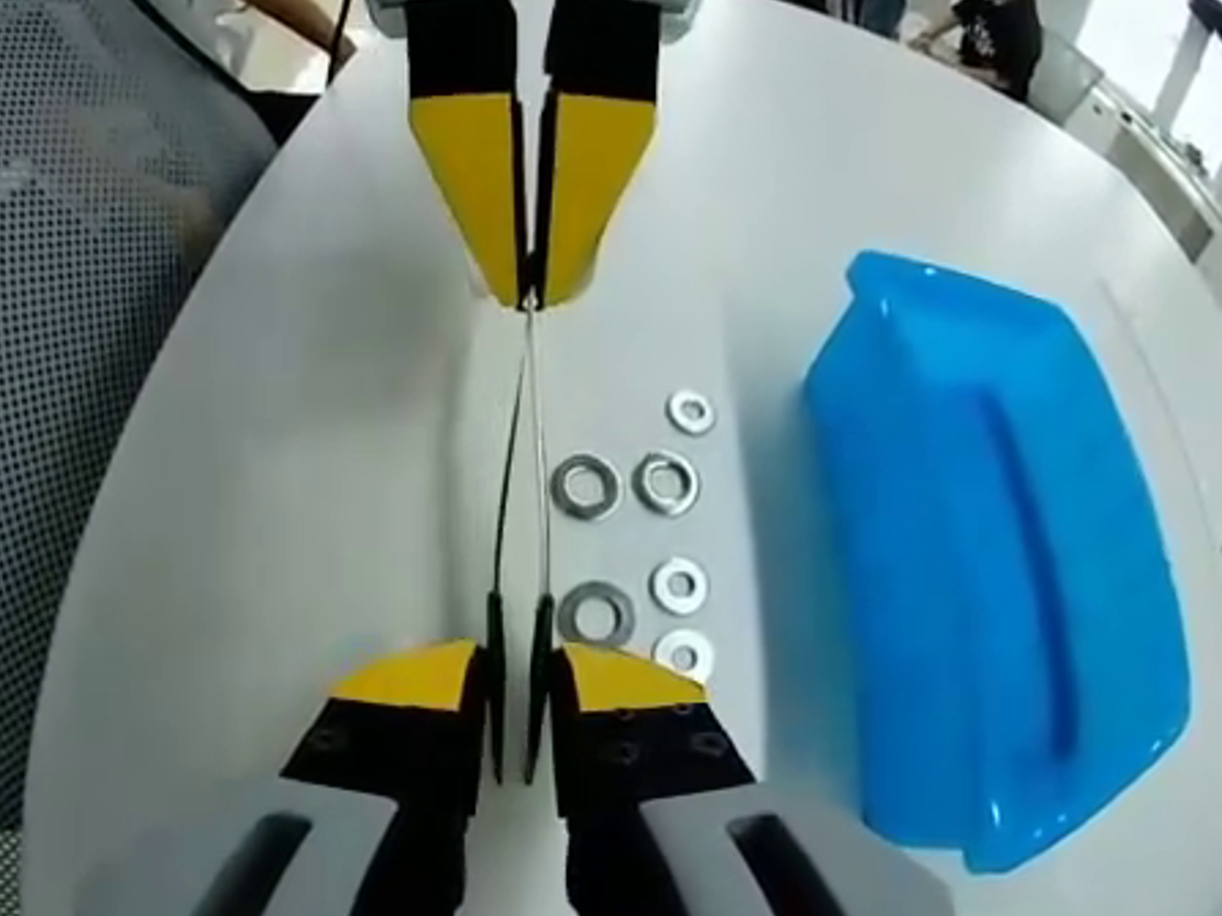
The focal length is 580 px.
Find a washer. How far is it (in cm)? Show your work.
Location: (668, 485)
Edges: (635, 468), (697, 498)
Apparent span = sqrt((697 - 635)^2 + (498 - 468)^2) = 69 px
True span: about 2.0 cm
Depth = focal length * true span / apparent span = 580 * 2.0 / 69 = 16.8 cm
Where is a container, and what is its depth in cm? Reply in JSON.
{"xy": [1001, 537], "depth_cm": 14.8}
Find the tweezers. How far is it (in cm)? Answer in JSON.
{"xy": [542, 509], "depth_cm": 15.0}
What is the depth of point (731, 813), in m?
0.051
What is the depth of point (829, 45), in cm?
45.3
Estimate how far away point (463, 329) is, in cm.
18.5
